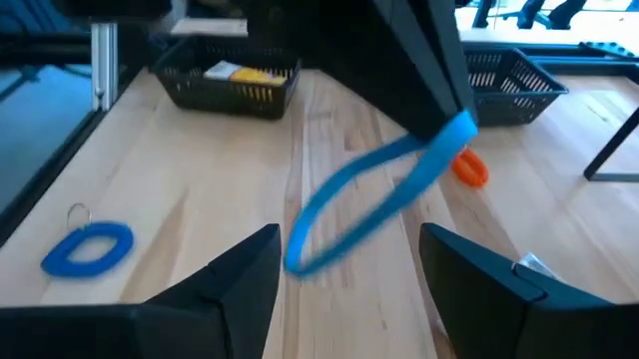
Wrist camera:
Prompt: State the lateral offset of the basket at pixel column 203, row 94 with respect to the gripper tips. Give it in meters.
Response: Roughly 0.147 meters left for the basket at pixel column 203, row 94.

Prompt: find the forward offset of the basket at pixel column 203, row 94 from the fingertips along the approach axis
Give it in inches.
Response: Still 10.6 inches.

